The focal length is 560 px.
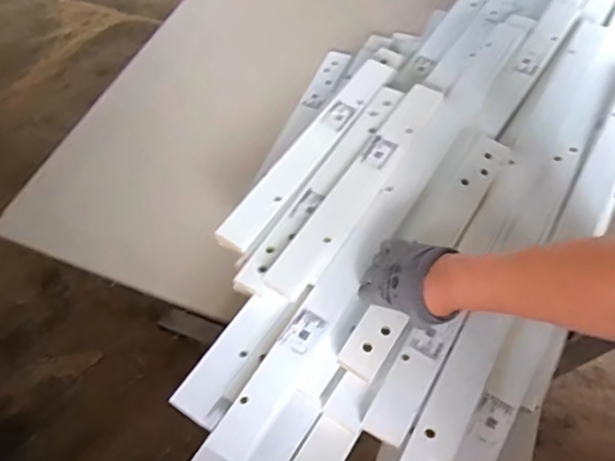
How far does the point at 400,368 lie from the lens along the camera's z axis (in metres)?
0.66

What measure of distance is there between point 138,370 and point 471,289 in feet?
3.75

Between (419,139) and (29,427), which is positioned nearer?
(419,139)

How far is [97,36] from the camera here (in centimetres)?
229.8

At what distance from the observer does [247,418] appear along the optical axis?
2.104 ft

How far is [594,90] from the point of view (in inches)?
35.91

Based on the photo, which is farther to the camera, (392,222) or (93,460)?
(93,460)

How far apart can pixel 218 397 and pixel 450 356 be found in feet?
0.93

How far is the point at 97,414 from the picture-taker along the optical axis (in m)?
1.41

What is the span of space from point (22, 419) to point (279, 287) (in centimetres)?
104.0

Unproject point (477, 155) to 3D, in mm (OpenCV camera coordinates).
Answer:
(248, -110, 808)

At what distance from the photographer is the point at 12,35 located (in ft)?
7.68

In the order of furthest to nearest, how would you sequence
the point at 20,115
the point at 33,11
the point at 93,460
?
the point at 33,11 > the point at 20,115 > the point at 93,460

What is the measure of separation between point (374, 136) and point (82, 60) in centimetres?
178.1

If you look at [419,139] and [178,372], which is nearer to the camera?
[419,139]

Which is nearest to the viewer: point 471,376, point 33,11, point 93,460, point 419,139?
point 471,376

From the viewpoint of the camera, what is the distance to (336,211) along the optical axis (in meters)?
0.77

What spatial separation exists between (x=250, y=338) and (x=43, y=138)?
1593 mm

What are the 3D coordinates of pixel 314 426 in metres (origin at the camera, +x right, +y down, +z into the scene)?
(0.009, 0.231, 0.660)

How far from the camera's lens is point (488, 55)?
924mm

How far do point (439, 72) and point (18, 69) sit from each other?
1.88m

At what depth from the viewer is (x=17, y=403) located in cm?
144.1

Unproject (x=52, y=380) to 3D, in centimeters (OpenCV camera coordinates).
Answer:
(-64.9, 38.2, 145.2)
